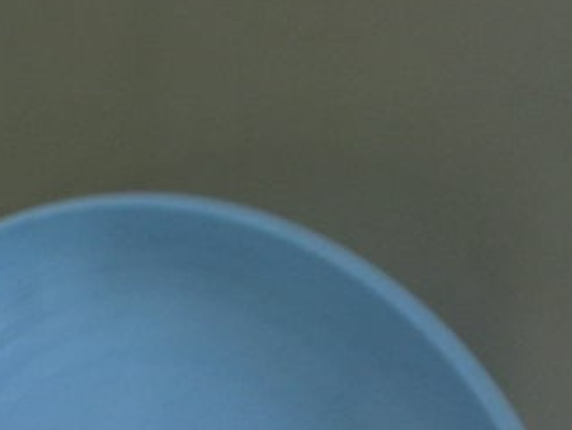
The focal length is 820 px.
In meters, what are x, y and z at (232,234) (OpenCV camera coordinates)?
(-0.014, 0.005, 0.217)

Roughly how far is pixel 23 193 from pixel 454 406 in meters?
0.137

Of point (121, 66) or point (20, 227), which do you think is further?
point (121, 66)

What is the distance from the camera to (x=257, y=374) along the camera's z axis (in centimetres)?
23.5

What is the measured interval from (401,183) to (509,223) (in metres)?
0.030

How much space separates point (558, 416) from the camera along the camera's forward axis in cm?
23.1

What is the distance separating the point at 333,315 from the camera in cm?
22.2

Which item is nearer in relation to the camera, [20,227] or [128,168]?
[20,227]

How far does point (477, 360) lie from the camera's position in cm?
23.3

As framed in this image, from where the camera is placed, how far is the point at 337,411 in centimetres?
23.1

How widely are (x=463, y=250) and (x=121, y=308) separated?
0.319 feet

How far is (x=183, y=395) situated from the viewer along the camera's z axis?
0.785 feet

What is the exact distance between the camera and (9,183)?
0.809 feet

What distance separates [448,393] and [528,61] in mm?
91

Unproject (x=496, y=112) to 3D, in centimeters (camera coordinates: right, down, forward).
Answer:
(5.7, -2.8, 22.9)

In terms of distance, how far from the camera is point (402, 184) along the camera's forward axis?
23.3cm

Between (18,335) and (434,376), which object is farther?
(18,335)

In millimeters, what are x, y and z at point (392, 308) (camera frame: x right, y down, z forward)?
(26, 23, 213)

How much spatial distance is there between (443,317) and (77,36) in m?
0.135

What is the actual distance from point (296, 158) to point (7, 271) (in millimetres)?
88

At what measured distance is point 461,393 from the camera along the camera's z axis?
0.214m
